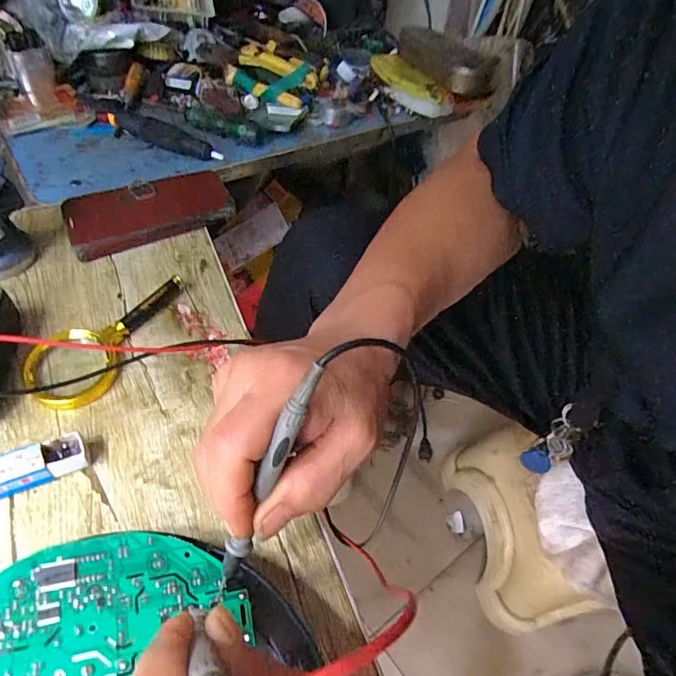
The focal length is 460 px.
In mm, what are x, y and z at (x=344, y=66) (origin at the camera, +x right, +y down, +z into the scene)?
(4, -411, 743)

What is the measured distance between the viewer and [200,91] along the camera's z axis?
672mm

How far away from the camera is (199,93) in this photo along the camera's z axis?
67.1 centimetres

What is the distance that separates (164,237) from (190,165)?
16.2cm

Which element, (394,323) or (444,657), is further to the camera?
(444,657)

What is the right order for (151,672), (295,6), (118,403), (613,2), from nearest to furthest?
(151,672) < (118,403) < (295,6) < (613,2)

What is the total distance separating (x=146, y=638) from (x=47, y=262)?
0.351 m

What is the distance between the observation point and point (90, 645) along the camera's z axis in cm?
20.8

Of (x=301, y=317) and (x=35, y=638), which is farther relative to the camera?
(x=301, y=317)

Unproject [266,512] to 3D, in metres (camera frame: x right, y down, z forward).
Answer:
(-0.033, 0.080, 0.201)

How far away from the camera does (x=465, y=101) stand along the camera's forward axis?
72.1 centimetres

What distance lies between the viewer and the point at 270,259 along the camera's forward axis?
783 mm

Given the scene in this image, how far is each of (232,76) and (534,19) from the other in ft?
2.776

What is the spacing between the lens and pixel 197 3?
0.731m

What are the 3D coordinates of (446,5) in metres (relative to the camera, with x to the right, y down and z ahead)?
(0.220, -0.698, 1.061)

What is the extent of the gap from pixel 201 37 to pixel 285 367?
0.704m

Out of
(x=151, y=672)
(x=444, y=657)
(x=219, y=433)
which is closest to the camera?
(x=151, y=672)

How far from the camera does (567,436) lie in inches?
19.41

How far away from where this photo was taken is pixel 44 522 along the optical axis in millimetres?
276

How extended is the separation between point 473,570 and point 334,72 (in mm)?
809

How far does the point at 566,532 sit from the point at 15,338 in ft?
1.867

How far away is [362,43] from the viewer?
0.882 metres

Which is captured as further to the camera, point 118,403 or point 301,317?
point 301,317
